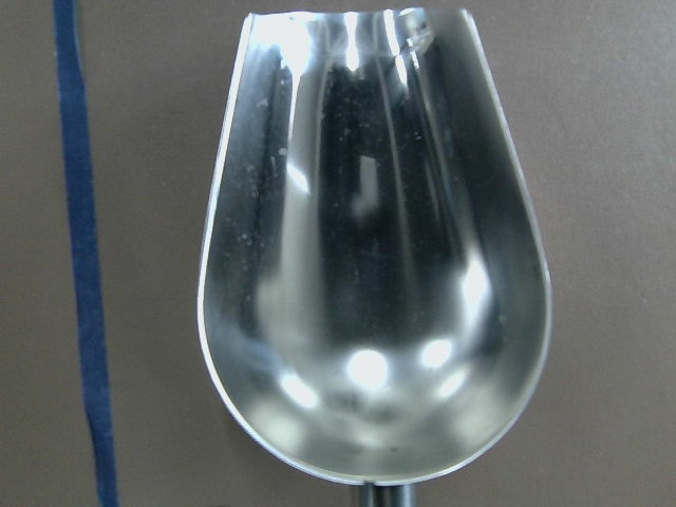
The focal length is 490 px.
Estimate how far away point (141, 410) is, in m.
0.18
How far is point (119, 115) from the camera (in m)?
0.17
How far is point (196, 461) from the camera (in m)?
0.18
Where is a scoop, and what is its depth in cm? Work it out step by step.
Pixel: (374, 303)
Edge pixels: (202, 257), (543, 257)
Span in pixels = 543 - 202 = 341 px
Real span ~ 11.2 cm
Distance = focal length * real span / span in pixels = 490 * 11.2 / 341 = 16.1 cm
